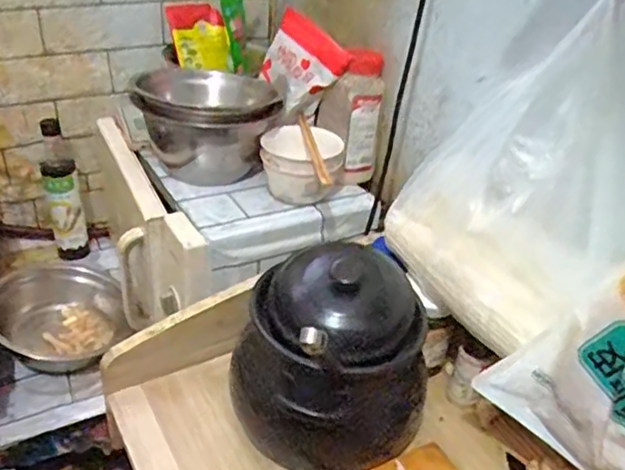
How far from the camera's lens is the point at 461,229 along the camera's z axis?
0.624m

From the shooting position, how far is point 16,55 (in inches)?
37.32

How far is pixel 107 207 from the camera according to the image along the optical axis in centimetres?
115.5

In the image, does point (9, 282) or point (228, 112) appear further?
point (9, 282)

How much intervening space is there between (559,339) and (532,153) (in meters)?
0.170

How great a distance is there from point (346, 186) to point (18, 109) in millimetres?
555

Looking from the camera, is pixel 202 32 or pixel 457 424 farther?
pixel 202 32

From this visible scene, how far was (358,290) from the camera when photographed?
583mm

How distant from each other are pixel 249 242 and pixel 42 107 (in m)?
0.478

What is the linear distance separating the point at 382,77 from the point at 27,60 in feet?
1.803

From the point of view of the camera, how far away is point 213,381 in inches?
27.36

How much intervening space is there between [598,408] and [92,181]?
2.997 feet

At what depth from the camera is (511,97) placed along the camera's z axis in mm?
573

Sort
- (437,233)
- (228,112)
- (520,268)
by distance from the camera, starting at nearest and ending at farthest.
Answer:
1. (520,268)
2. (437,233)
3. (228,112)

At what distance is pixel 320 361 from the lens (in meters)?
0.554

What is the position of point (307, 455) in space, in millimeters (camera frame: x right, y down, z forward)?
(-4, 212, 587)

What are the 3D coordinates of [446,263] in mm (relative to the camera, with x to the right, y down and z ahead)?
(139, 30, 632)

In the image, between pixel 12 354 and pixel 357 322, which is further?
pixel 12 354

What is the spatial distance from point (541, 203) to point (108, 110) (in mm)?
787

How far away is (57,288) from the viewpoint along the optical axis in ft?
3.095

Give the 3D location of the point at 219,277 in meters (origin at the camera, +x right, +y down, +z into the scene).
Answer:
(-0.120, 0.055, 0.794)

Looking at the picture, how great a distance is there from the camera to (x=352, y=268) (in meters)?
0.587

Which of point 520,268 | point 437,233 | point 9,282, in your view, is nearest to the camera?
point 520,268
